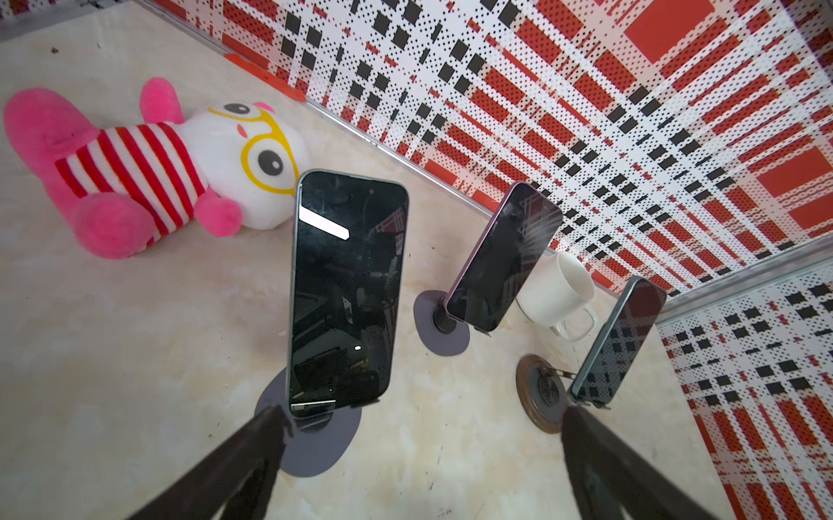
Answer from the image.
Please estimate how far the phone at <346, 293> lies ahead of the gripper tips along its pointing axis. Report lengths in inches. 3.8 inches
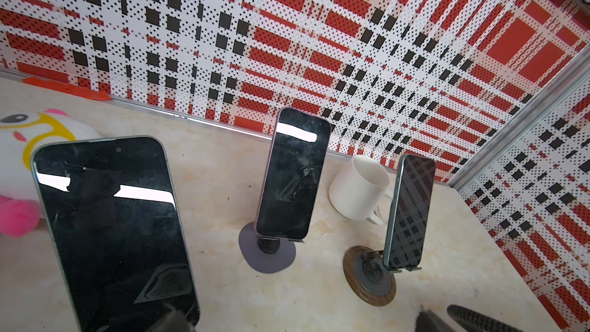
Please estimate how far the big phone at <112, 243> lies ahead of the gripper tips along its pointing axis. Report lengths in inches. 2.8 inches
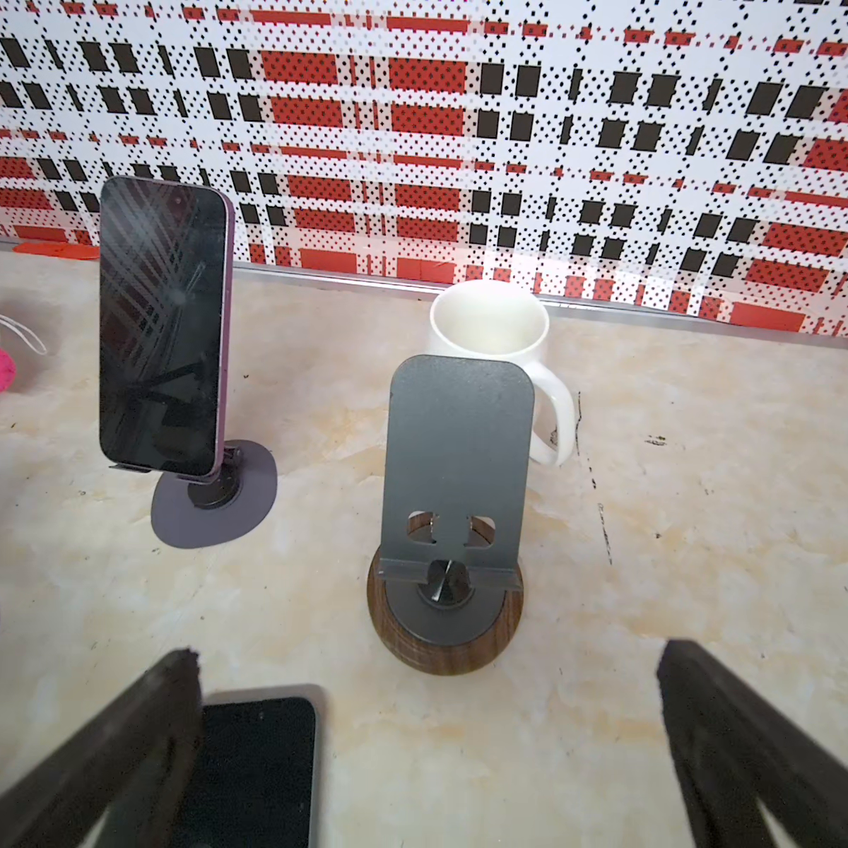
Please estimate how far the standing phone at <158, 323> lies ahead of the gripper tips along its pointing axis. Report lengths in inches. 7.5 inches
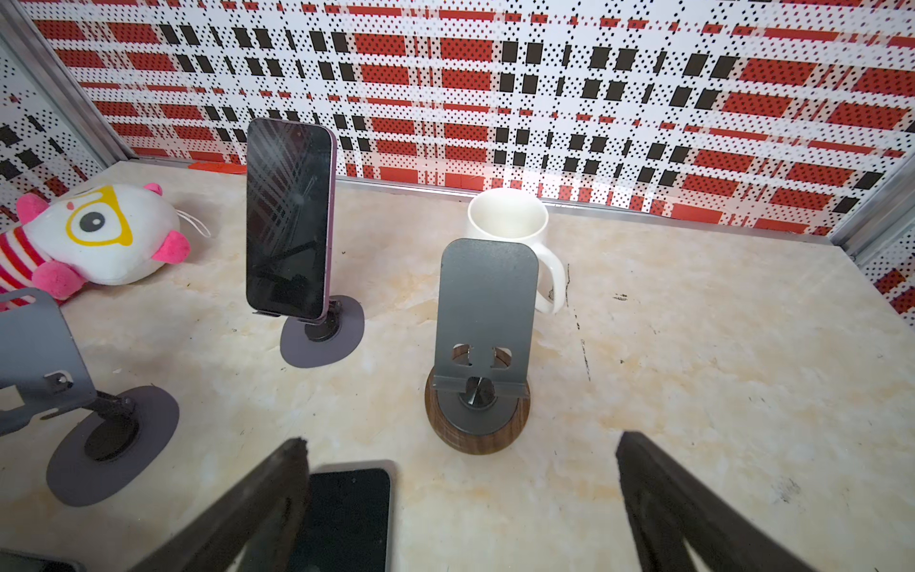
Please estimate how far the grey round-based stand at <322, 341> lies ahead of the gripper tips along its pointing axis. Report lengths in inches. 7.9 inches
